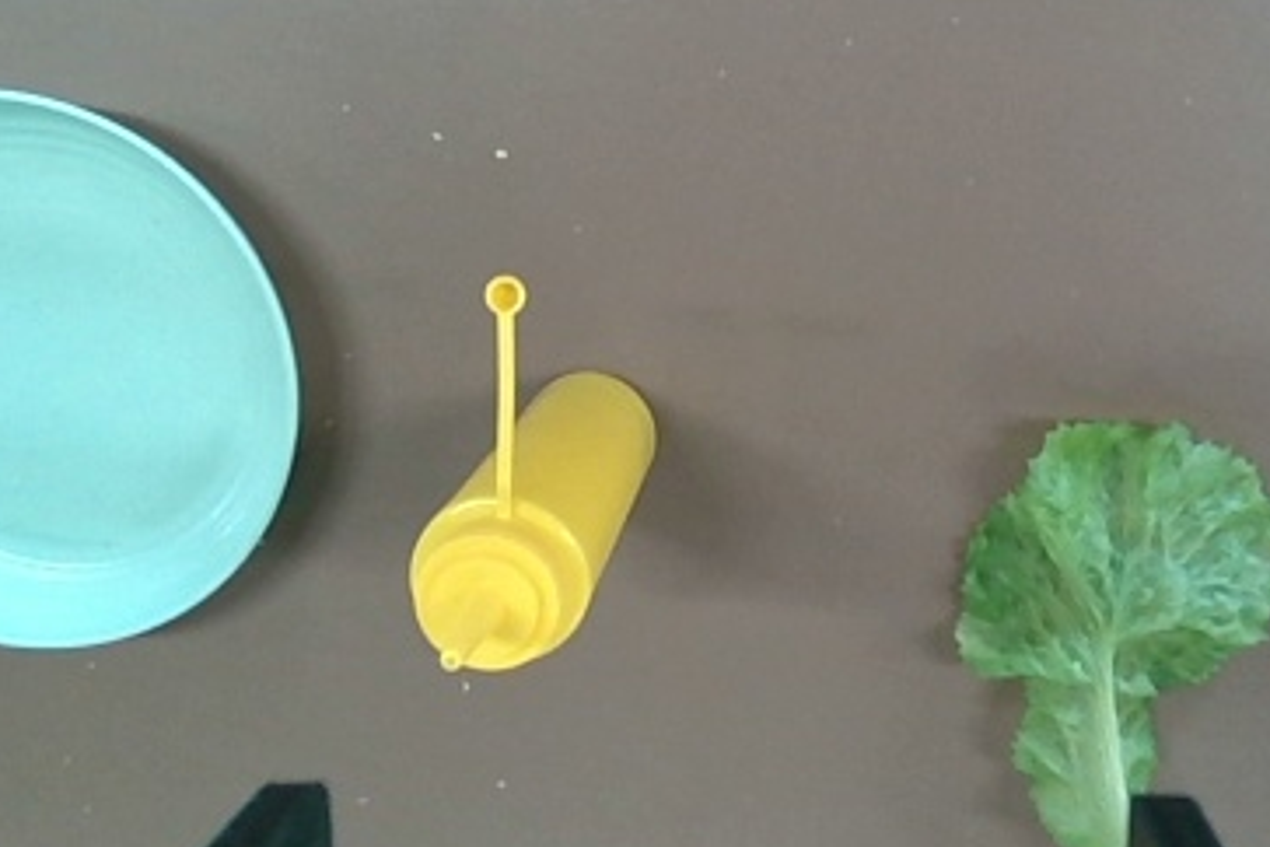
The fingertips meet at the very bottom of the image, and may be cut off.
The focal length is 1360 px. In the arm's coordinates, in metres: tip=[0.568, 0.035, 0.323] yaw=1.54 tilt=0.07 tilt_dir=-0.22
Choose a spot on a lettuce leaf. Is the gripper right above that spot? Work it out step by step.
Lettuce leaf: at (1128, 568)
Where the gripper would land: (803, 333)
Gap right in the image ≈ 0.115 m
Gap up in the image ≈ -0.084 m
Image right, in the arm's axes = (cos(yaw), sin(yaw)) = (cos(1.54), sin(1.54)) = (0.031, 1.000)
Image up, in the arm's axes = (-sin(yaw), cos(yaw)) = (-1.000, 0.031)
Move = gap right × image right + gap up × image up = 0.115 × (0.031, 1.000) + (-0.084) × (-1.000, 0.031) = (0.088, 0.112) m
Goal = tip + move = (0.568, 0.035) + (0.088, 0.112) = (0.656, 0.147) m
Distance to move = √(0.088² + 0.112²) = 0.142 m
Lined up (within 0.02 m)? 0.142 ≥ 0.02, so no
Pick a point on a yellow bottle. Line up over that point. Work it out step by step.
Yellow bottle: at (509, 561)
Where the gripper would land: (803, 333)
Gap right in the image ≈ -0.072 m
Gap up in the image ≈ -0.030 m
Image right, in the arm's axes = (cos(yaw), sin(yaw)) = (cos(1.54), sin(1.54)) = (0.031, 1.000)
Image up, in the arm's axes = (-sin(yaw), cos(yaw)) = (-1.000, 0.031)
Move = gap right × image right + gap up × image up = -0.072 × (0.031, 1.000) + (-0.030) × (-1.000, 0.031) = (0.028, -0.073) m
Goal = tip + move = (0.568, 0.035) + (0.028, -0.073) = (0.596, -0.038) m
Distance to move = √(0.028² + (-0.073)²) = 0.078 m
Lined up to begin with (within 0.02 m)? 0.078 ≥ 0.02, so no
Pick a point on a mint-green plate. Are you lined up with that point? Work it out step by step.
Mint-green plate: at (8, 344)
Where the gripper would land: (803, 333)
Gap right in the image ≈ -0.286 m
Gap up in the image ≈ -0.001 m
Image right, in the arm's axes = (cos(yaw), sin(yaw)) = (cos(1.54), sin(1.54)) = (0.031, 1.000)
Image up, in the arm's axes = (-sin(yaw), cos(yaw)) = (-1.000, 0.031)
Move = gap right × image right + gap up × image up = -0.286 × (0.031, 1.000) + (-0.001) × (-1.000, 0.031) = (-0.008, -0.286) m
Goal = tip + move = (0.568, 0.035) + (-0.008, -0.286) = (0.560, -0.251) m
Distance to move = √((-0.008)² + (-0.286)²) = 0.286 m
Lined up (within 0.02 m)? 0.286 ≥ 0.02, so no
